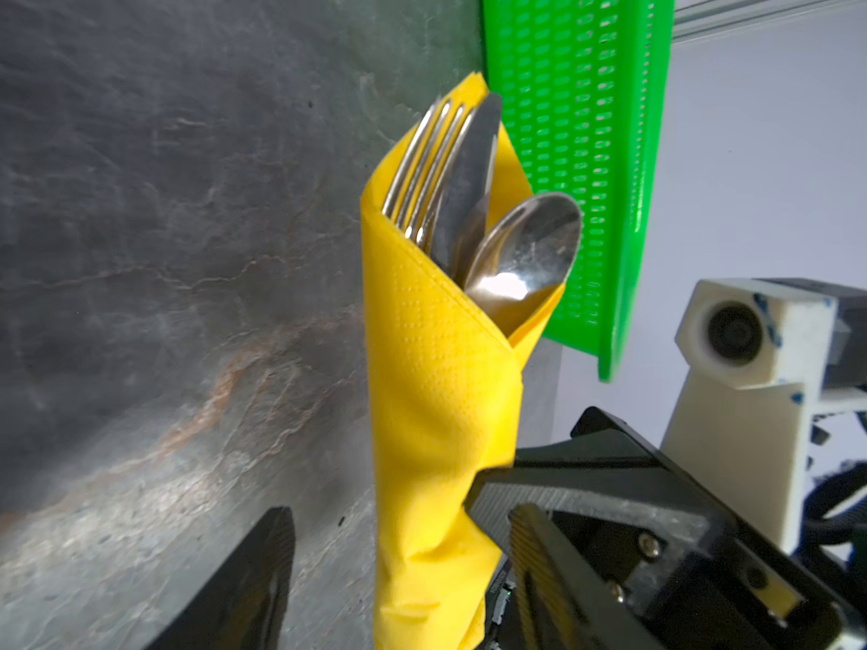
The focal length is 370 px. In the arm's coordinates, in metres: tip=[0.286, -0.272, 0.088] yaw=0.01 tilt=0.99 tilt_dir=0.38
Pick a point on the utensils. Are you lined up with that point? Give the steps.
Utensils: at (465, 214)
Going straight down, the gripper lands at: (231, 449)
Gap right in the picture ~ 0.027 m
Gap up in the picture ~ 0.075 m
Picture right, in the arm's axes = (cos(yaw), sin(yaw)) = (cos(0.01), sin(0.01)) = (1.000, 0.010)
Picture up, in the arm's axes = (-sin(yaw), cos(yaw)) = (-0.010, 1.000)
Move = gap right * picture right + gap up * picture up = 0.027 * (1.000, 0.010) + 0.075 * (-0.010, 1.000) = (0.026, 0.075) m
New position = tip + move = (0.286, -0.272) + (0.026, 0.075) = (0.312, -0.197) m
Length of the move = sqrt(0.026**2 + 0.075**2) = 0.079 m
Lined up (within 0.02 m)? 0.079 >= 0.02, so no
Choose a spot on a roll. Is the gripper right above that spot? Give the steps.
Roll: at (437, 421)
Going straight down, the gripper lands at: (231, 449)
Gap right in the picture ~ 0.015 m
Gap up in the picture ~ 0.023 m
Picture right, in the arm's axes = (cos(yaw), sin(yaw)) = (cos(0.01), sin(0.01)) = (1.000, 0.010)
Picture up, in the arm's axes = (-sin(yaw), cos(yaw)) = (-0.010, 1.000)
Move = gap right * picture right + gap up * picture up = 0.015 * (1.000, 0.010) + 0.023 * (-0.010, 1.000) = (0.015, 0.023) m
New position = tip + move = (0.286, -0.272) + (0.015, 0.023) = (0.301, -0.249) m
Length of the move = sqrt(0.015**2 + 0.023**2) = 0.027 m
Lined up (within 0.02 m)? 0.027 >= 0.02, so no
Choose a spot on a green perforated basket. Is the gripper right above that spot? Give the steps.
Green perforated basket: at (572, 168)
Going straight down, the gripper lands at: (231, 449)
Gap right in the picture ~ 0.202 m
Gap up in the picture ~ 0.118 m
Picture right, in the arm's axes = (cos(yaw), sin(yaw)) = (cos(0.01), sin(0.01)) = (1.000, 0.010)
Picture up, in the arm's axes = (-sin(yaw), cos(yaw)) = (-0.010, 1.000)
Move = gap right * picture right + gap up * picture up = 0.202 * (1.000, 0.010) + 0.118 * (-0.010, 1.000) = (0.201, 0.120) m
New position = tip + move = (0.286, -0.272) + (0.201, 0.120) = (0.487, -0.152) m
Length of the move = sqrt(0.201**2 + 0.120**2) = 0.234 m
Lined up (within 0.02 m)? 0.234 >= 0.02, so no
